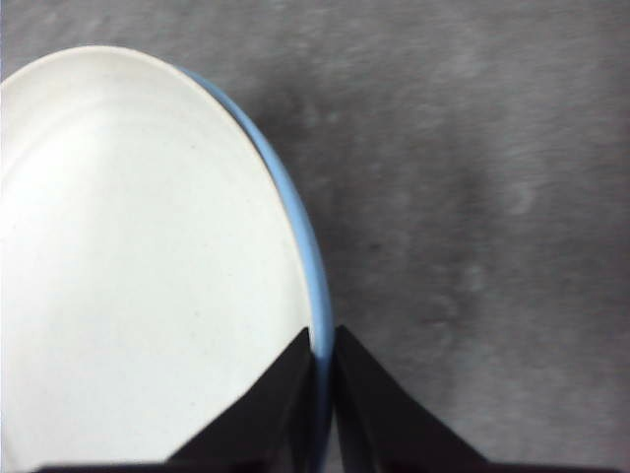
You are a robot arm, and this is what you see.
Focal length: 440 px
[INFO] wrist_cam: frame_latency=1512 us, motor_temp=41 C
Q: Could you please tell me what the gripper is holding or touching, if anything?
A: The gripper is at the edge of a white plate and appears to be pinching it.
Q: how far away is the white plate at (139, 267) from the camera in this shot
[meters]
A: 0.154 m.
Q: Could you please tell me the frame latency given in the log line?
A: 1512 us
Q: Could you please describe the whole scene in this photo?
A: A round cream-white plate with a blue outer edge fills the left side of the view, tilted above a dark grey, mottled surface. The dark fingers of a gripper reach in from the bottom and meet at the plate's edge.
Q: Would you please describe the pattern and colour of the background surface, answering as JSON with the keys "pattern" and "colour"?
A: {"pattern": "mottled", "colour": "dark grey"}
